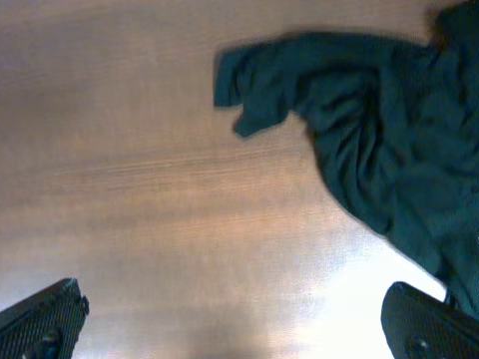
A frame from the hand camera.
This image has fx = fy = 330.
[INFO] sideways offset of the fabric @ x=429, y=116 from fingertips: 25.5 cm to the right
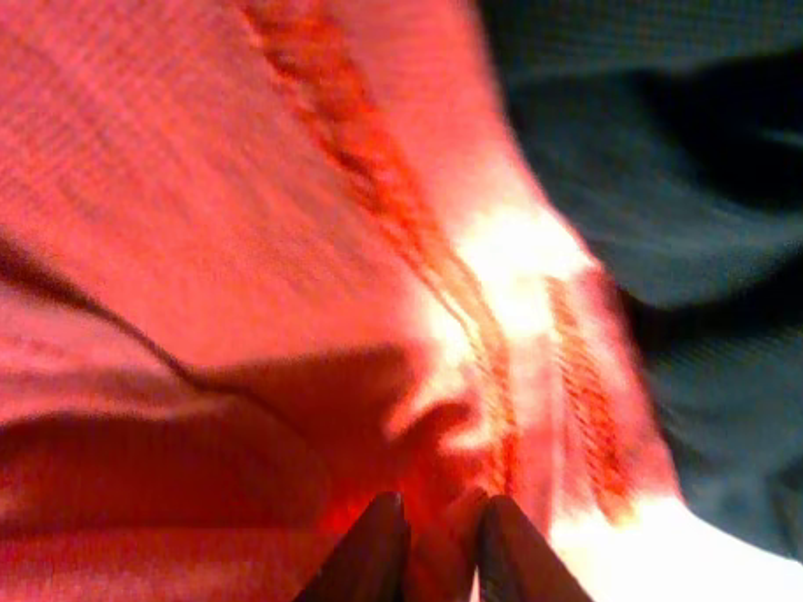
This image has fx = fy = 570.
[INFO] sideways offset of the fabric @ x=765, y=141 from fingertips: 3.0 cm to the right
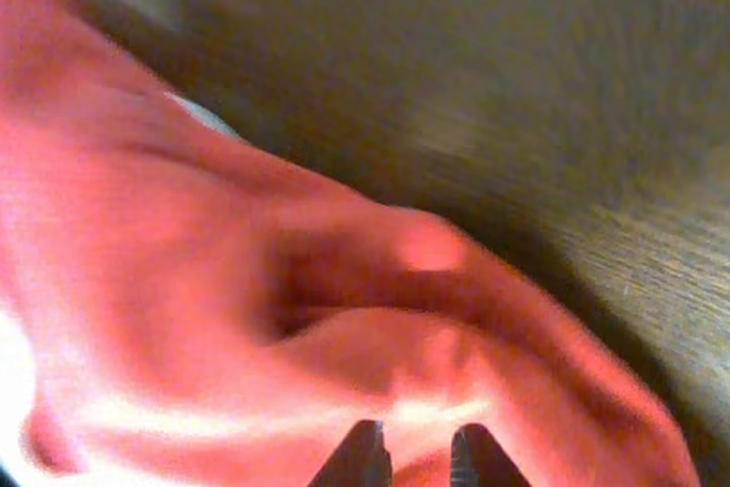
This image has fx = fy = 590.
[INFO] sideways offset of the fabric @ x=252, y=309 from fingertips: 3.5 cm to the left
